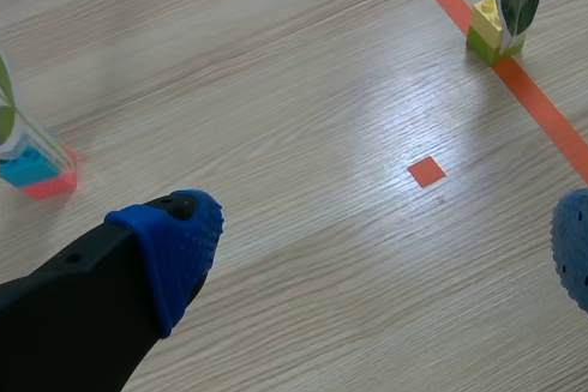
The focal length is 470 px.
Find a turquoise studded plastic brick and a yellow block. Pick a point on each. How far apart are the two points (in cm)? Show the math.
Turquoise studded plastic brick: pixel (29, 169), depth ~ 31.8 cm
Yellow block: pixel (485, 19), depth ~ 34.8 cm
Difference across the image ~ 33.8 cm
Depth difference = 34.8 - 31.8 = 3.0 cm
Distance = sqrt(difference across the image**2 + depth difference**2) = sqrt(33.8**2 + 3.0**2) = 33.9 cm
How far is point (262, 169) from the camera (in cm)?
34.8
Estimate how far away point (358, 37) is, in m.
0.394
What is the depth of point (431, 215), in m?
0.321
